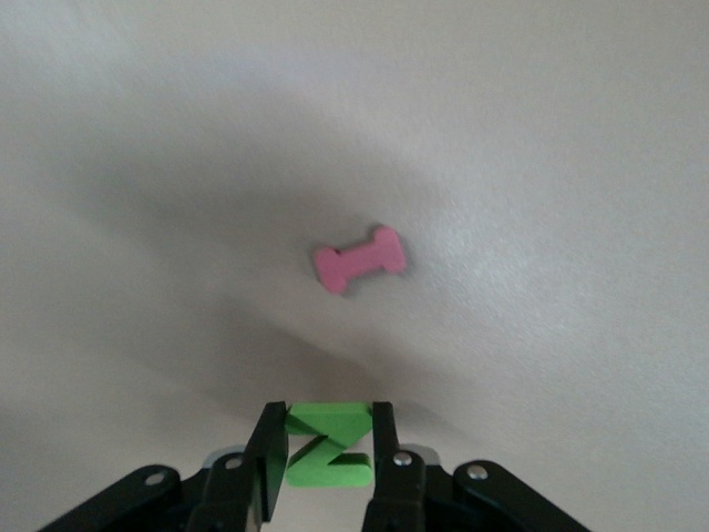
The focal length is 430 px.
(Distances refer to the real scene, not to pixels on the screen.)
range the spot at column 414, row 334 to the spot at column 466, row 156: 7 centimeters
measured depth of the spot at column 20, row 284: 17 centimeters
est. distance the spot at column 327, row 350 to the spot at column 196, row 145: 9 centimeters
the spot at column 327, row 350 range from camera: 17 centimeters
